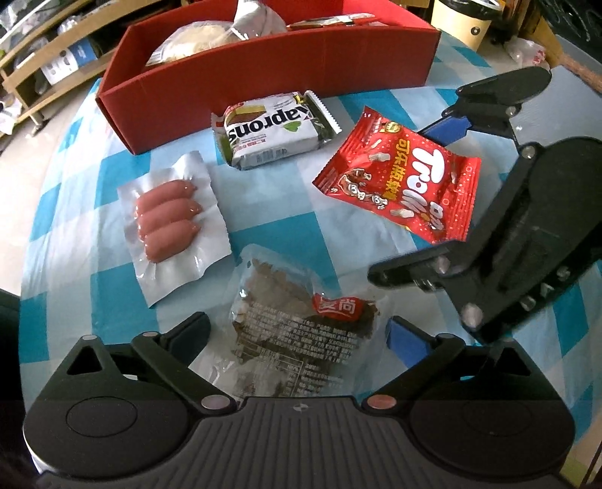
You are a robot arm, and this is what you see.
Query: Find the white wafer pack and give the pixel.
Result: (271, 135)
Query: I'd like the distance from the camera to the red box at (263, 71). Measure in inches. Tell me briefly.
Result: 6.9 inches, roughly.
